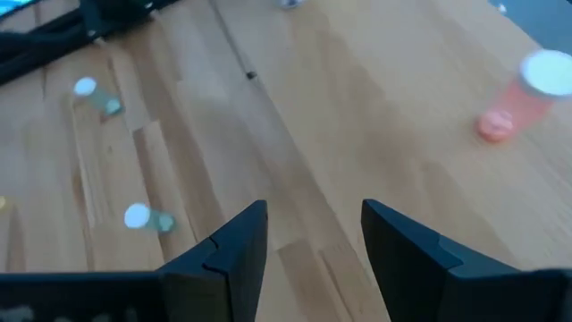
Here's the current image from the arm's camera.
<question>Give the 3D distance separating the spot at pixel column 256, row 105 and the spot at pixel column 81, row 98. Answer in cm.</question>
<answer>Approximately 29.9 cm.</answer>
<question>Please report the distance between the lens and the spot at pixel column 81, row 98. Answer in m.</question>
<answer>The depth is 0.466 m.</answer>
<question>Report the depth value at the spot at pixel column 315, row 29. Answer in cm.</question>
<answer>The camera is 25.5 cm from the spot at pixel column 315, row 29.</answer>
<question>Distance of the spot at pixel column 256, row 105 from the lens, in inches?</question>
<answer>The camera is 16.2 in from the spot at pixel column 256, row 105.</answer>
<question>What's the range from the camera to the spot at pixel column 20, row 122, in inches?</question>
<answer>Roughly 18.5 in from the viewpoint.</answer>
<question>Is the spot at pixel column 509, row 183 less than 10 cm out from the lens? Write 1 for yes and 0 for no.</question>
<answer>0</answer>
